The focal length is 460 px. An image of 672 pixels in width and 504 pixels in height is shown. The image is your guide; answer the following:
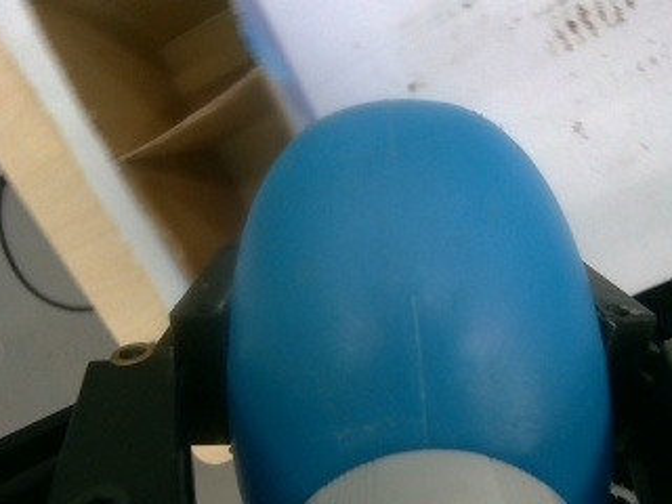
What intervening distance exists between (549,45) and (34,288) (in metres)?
1.317

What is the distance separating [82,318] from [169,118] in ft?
3.501

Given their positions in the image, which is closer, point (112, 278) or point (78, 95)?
point (78, 95)

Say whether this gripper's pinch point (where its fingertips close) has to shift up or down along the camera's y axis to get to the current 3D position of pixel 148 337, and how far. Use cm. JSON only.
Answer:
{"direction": "down", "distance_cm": 8.3}

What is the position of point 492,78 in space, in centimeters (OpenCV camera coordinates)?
(13.1, -14.5, 37.8)

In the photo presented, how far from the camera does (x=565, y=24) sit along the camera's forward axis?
14.31 inches

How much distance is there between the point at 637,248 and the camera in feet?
1.311

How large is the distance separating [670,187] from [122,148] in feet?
1.410

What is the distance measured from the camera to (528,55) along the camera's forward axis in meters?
0.372

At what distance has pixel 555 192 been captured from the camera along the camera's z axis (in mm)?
396

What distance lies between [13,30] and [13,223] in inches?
37.17

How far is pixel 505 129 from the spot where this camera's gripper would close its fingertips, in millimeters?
324

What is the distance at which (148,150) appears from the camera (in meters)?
0.255

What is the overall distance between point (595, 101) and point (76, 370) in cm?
136.5

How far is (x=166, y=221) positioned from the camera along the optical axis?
273 millimetres

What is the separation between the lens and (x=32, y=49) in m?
0.415

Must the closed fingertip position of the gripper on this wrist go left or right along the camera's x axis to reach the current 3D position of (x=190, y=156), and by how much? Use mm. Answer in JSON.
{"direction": "left", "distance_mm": 122}

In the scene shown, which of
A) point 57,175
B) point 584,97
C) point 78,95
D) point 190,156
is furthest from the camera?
point 57,175

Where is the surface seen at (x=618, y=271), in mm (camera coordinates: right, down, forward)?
(256, 18, 406)

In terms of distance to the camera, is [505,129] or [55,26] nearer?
[55,26]

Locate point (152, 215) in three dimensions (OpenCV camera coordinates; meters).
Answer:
(-0.105, -0.021, 0.262)

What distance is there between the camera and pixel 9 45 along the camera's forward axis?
1.368ft

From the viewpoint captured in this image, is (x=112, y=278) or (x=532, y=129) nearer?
(x=532, y=129)

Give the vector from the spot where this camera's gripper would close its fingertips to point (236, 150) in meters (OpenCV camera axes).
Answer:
(-0.100, -0.098, 0.294)

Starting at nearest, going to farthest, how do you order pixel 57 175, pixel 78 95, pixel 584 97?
1. pixel 78 95
2. pixel 584 97
3. pixel 57 175

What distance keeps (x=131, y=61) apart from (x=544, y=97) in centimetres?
32.9

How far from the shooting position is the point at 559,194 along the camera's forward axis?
15.58 inches
